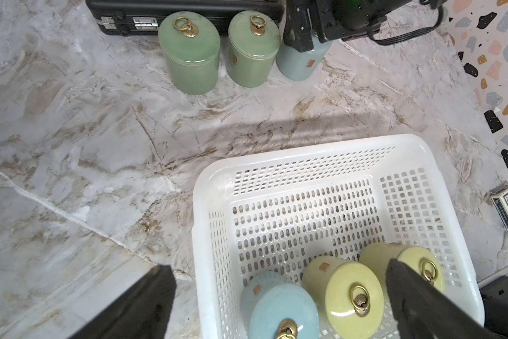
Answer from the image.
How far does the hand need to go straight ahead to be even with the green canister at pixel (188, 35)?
25.9 centimeters along the approach axis.
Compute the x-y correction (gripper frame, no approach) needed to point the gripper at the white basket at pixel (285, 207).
To line the gripper up with the white basket at pixel (285, 207) in its own frame, it should move 0.8 centimeters right and 15.3 centimeters down.
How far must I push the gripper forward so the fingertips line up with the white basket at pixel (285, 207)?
Still 21.7 centimeters.
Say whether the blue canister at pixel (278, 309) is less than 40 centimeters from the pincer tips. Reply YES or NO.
YES
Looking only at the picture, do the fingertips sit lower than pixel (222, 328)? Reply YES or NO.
NO.
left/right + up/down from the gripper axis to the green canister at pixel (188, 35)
Shift 12.0 centimeters left and 8.0 centimeters up.
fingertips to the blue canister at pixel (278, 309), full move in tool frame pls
Shift 0.2 centimeters left, 16.1 centimeters down and 7.7 centimeters forward.
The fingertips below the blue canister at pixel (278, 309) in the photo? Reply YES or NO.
NO.
